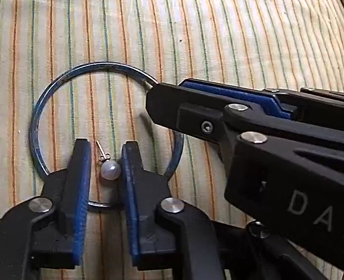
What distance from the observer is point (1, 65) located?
0.376 ft

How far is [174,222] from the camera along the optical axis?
80 millimetres

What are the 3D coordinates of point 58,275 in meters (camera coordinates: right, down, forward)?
(-0.046, 0.063, 0.114)

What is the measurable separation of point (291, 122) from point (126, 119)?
3.00 inches

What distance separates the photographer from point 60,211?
7.9 cm

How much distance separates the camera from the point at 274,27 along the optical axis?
17.9 cm

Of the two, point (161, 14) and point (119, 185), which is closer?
point (119, 185)

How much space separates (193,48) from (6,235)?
0.424 ft

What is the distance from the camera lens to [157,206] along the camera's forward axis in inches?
3.39

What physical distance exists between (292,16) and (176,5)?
9.6cm

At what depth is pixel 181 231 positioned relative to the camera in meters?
0.08

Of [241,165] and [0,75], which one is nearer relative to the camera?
[241,165]

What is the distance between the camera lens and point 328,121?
11.4 centimetres

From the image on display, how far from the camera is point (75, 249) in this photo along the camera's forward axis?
7.2cm

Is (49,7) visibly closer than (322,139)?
No

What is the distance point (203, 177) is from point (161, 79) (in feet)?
0.18

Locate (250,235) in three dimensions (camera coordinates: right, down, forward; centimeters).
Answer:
(2.4, 2.8, 8.0)
